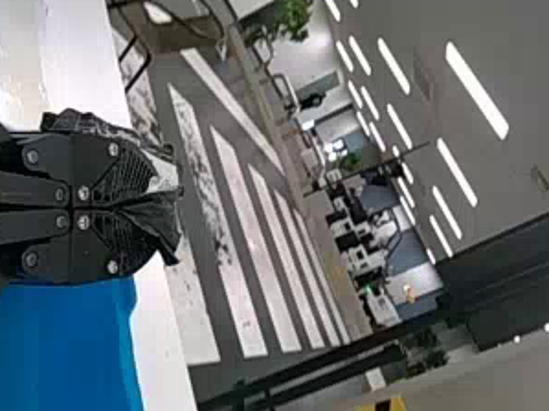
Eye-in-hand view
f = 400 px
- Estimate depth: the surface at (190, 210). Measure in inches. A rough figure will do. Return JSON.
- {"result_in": 104}
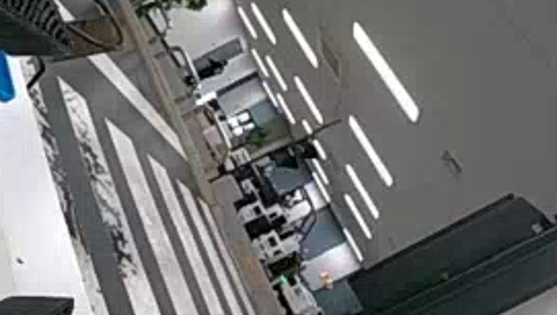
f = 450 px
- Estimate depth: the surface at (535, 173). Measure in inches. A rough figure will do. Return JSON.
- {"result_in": 128}
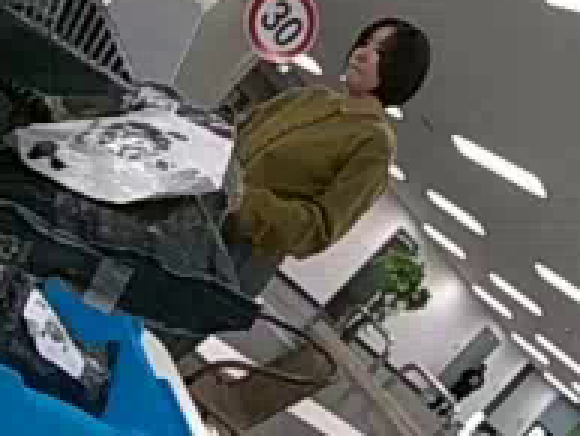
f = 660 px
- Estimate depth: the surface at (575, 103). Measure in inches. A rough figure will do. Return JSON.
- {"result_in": 155}
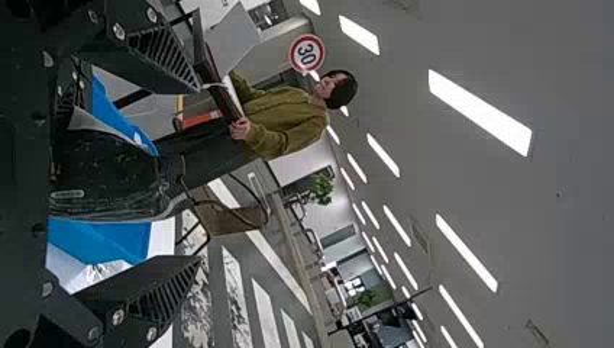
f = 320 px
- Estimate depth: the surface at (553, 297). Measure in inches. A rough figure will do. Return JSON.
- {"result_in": 115}
